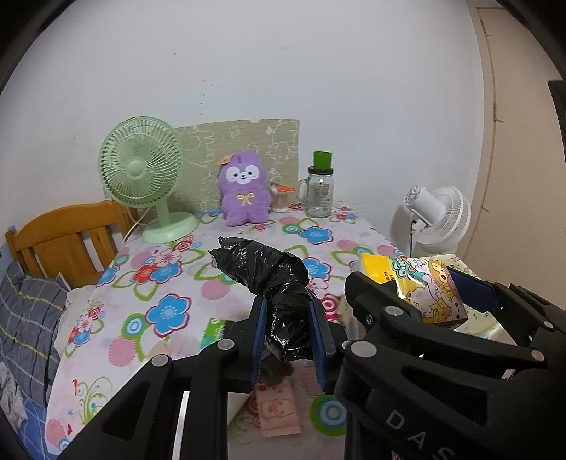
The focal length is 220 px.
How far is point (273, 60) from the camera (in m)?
0.481
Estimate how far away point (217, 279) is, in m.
0.390
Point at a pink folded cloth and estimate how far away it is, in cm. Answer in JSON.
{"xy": [279, 410], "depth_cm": 18.5}
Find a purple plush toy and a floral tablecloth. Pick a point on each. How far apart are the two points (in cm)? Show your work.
Purple plush toy: pixel (244, 191), depth ~ 56.1 cm
Floral tablecloth: pixel (166, 283), depth ~ 37.4 cm
Difference in the image plane ~ 25.0 cm
Depth difference = 56.1 - 37.4 = 18.7 cm
Total distance = sqrt(difference in the image plane**2 + depth difference**2) = sqrt(25.0**2 + 18.7**2) = 31.2 cm
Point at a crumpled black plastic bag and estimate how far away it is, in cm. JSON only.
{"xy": [272, 280], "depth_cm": 12.5}
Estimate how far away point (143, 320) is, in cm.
29.0
